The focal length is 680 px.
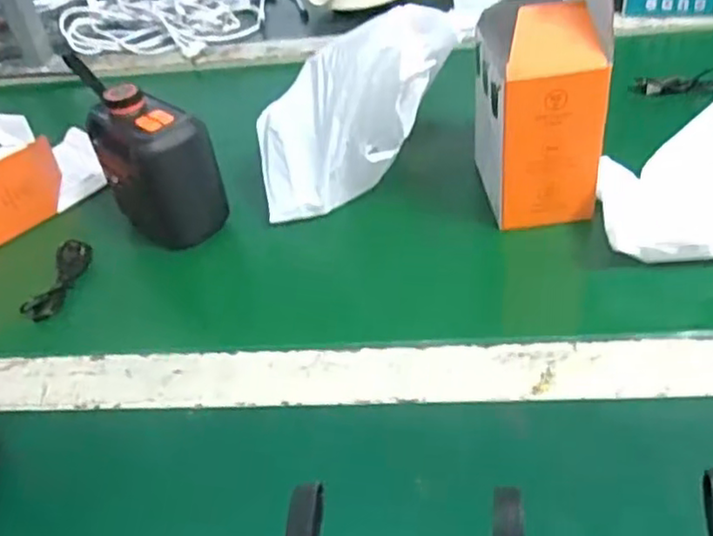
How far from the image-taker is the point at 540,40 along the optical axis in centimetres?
38.5

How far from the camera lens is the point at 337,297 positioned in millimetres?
566

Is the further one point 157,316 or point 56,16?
point 56,16

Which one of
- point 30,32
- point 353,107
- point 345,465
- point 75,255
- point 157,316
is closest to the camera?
point 345,465

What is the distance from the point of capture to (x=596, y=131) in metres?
0.415

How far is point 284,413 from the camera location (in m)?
0.362

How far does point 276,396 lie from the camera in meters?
0.371

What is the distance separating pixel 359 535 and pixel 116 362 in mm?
183

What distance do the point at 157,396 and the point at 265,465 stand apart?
0.262 ft

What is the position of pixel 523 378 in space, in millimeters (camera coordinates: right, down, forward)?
(88, 58, 361)

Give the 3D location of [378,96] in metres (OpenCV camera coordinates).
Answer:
(0.014, -0.109, 0.435)

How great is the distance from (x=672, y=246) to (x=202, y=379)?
286 millimetres

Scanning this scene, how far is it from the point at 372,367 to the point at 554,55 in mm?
203

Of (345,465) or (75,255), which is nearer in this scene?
(345,465)

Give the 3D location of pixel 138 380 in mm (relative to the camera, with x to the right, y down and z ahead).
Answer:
(-124, 64, 392)

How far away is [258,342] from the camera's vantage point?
57.5 centimetres

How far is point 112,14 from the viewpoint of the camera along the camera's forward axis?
80.2cm

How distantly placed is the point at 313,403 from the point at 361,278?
0.206 m

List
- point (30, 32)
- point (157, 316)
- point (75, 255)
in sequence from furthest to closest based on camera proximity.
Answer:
point (30, 32)
point (157, 316)
point (75, 255)

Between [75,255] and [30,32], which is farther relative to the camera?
[30,32]

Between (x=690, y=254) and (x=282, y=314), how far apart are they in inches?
12.32

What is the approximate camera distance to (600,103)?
40.3cm

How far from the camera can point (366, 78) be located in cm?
42.5
